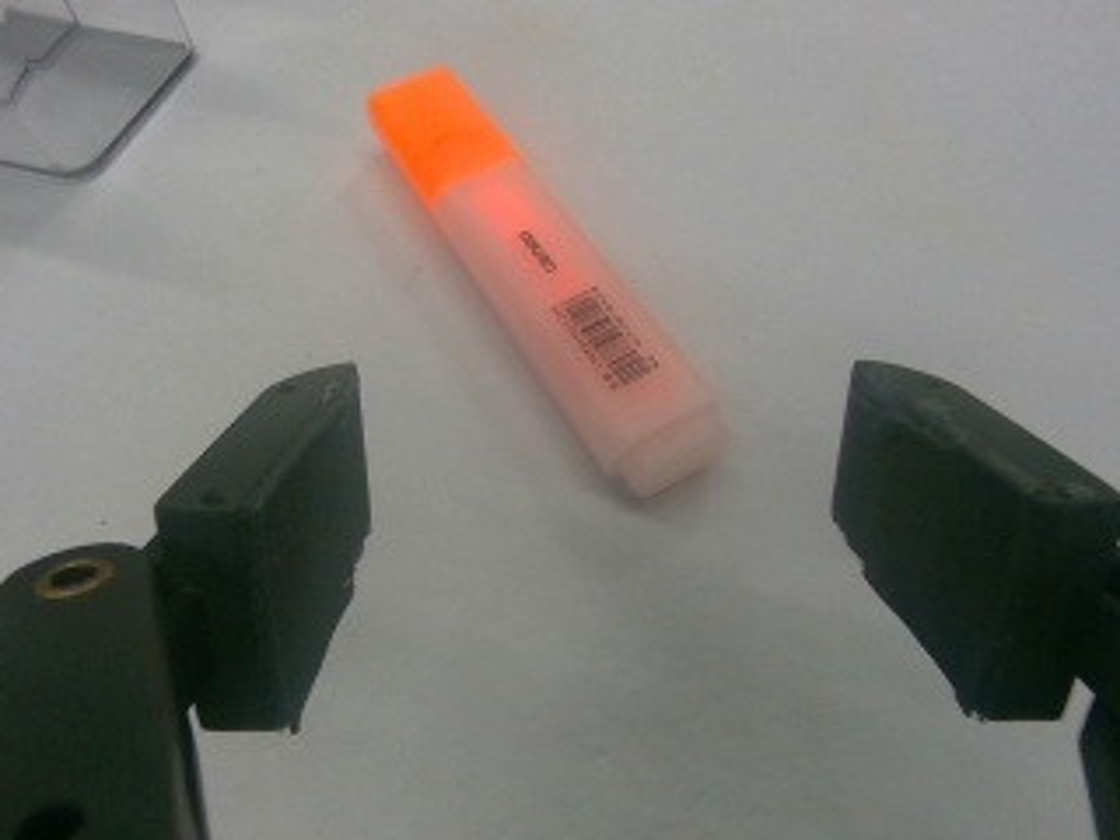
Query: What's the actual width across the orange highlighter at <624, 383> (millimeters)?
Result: 24 millimeters
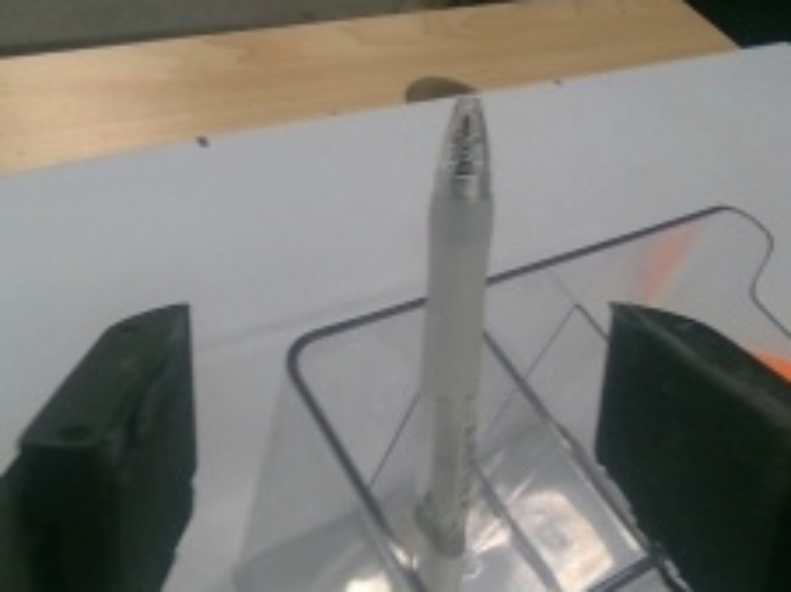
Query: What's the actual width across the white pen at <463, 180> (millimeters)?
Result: 11 millimeters
